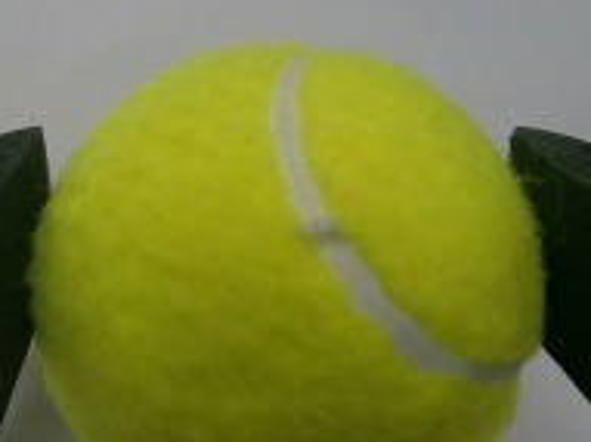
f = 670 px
Operator: I'd like the distance from the camera to the surface at (78, 279).
1: 0.078 meters
2: 0.018 meters
3: 0.009 meters
4: 0.038 meters
Robot: 1
Operator: Which is closer to the camera if you compare the surface at (348, 387) and the surface at (567, 131)?
1: the surface at (348, 387)
2: the surface at (567, 131)
Robot: 1
Operator: Which object, the surface at (314, 375) or the surface at (156, 10), has more distance to the camera?
1: the surface at (314, 375)
2: the surface at (156, 10)
Robot: 2
